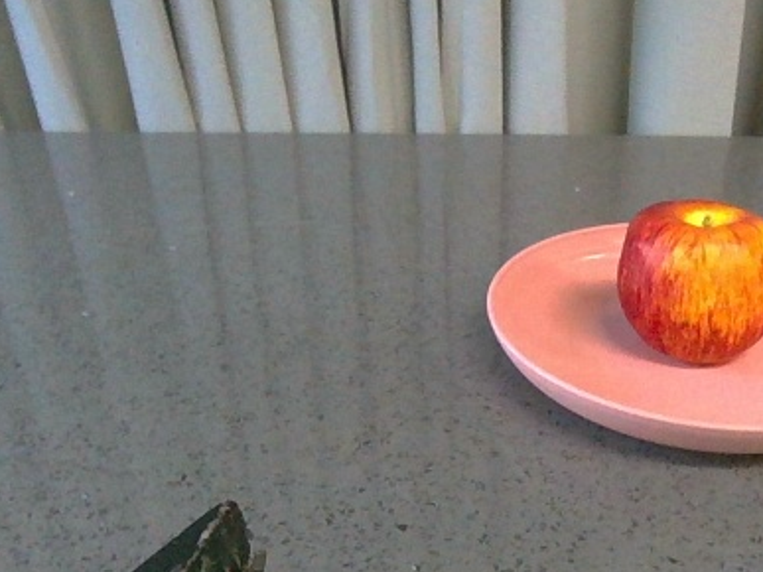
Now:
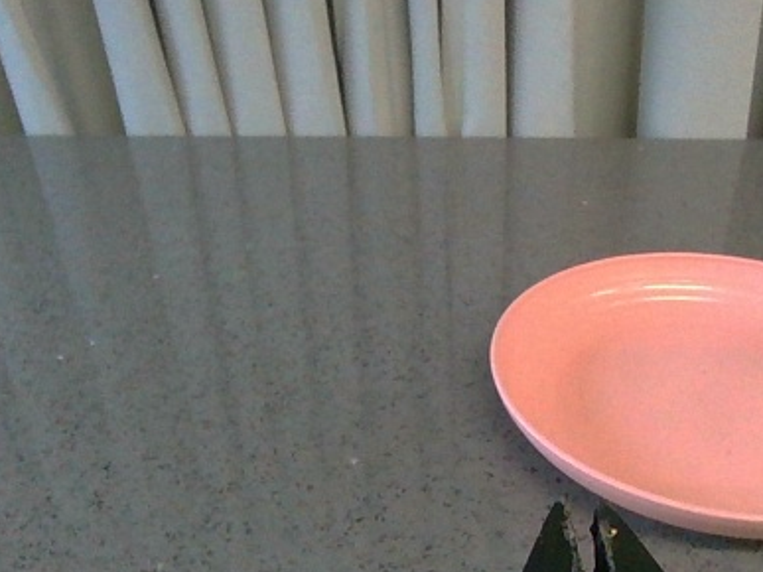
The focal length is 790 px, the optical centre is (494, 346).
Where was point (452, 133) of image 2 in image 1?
[451, 130]
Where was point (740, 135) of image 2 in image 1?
[725, 132]
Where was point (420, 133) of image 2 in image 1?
[421, 130]
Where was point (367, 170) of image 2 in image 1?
[370, 161]
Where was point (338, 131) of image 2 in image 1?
[342, 128]
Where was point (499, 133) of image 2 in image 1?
[496, 130]
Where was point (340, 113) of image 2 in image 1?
[344, 111]
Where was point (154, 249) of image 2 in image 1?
[170, 226]
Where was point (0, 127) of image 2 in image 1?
[19, 123]
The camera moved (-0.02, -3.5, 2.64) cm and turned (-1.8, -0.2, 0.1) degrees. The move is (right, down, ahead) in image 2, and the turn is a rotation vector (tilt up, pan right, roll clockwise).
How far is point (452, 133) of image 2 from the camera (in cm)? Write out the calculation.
In image 1: (451, 130)
Lens distortion: small
Without the rotation = (451, 130) rotated by (1.8, 0.2, -0.1) degrees = (453, 103)
Disparity in y = 103 - 133 = -30 px
Pixels from centre = 103 - 346 = -243 px
Depth = (focal length * move down - pixels from centre * move ahead) / disparity = (790 * (-3.5) - (-243) * 2.64) / (-30) = (-2765 - (-641.52)) / (-30) = -2123.48 / (-30) = 70.8 cm
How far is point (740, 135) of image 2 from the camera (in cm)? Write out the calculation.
In image 1: (725, 132)
Lens distortion: small
Without the rotation = (725, 132) rotated by (1.8, 0.2, -0.1) degrees = (730, 104)
Disparity in y = 104 - 135 = -31 px
Pixels from centre = 104 - 346 = -242 px
Depth = (focal length * move down - pixels from centre * move ahead) / disparity = (790 * (-3.5) - (-242) * 2.64) / (-31) = (-2765 - (-638.88)) / (-31) = -2126.12 / (-31) = 68.6 cm
